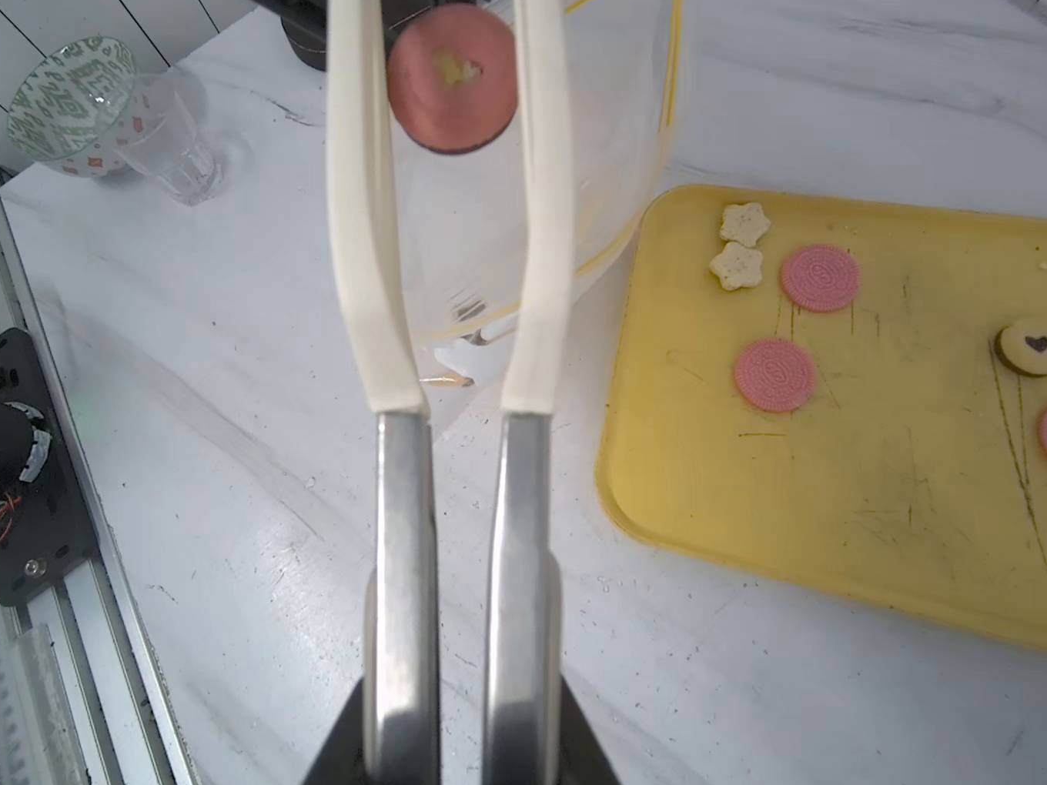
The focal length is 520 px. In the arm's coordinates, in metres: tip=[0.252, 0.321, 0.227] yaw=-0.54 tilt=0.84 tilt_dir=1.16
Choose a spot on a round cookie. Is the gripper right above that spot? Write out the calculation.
Round cookie: at (1031, 344)
Spot straight below the gripper: (464, 700)
Error right in the picture ~ 0.286 m
Error up in the picture ~ 0.146 m
Picture right, in the arm's axes = (cos(yaw), sin(yaw)) = (cos(-0.54), sin(-0.54)) = (0.858, -0.514)
Picture up, in the arm's axes = (-sin(yaw), cos(yaw)) = (0.514, 0.858)
Move = error right * picture right + error up * picture up = 0.286 * (0.858, -0.514) + 0.146 * (0.514, 0.858) = (0.320, -0.022) m
New position = tip + move = (0.252, 0.321) + (0.320, -0.022) = (0.572, 0.299) m
Length of the move = sqrt(0.320**2 + (-0.022)**2) = 0.321 m
Lined up (within 0.02 m)? 0.321 >= 0.02, so no
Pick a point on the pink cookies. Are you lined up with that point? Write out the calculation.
Pink cookies: at (819, 278)
Spot straight below the gripper: (464, 700)
Error right in the picture ~ 0.191 m
Error up in the picture ~ 0.195 m
Picture right, in the arm's axes = (cos(yaw), sin(yaw)) = (cos(-0.54), sin(-0.54)) = (0.858, -0.514)
Picture up, in the arm's axes = (-sin(yaw), cos(yaw)) = (0.514, 0.858)
Move = error right * picture right + error up * picture up = 0.191 * (0.858, -0.514) + 0.195 * (0.514, 0.858) = (0.264, 0.069) m
New position = tip + move = (0.252, 0.321) + (0.264, 0.069) = (0.516, 0.390) m
Length of the move = sqrt(0.264**2 + 0.069**2) = 0.273 m
Lined up (within 0.02 m)? 0.273 >= 0.02, so no
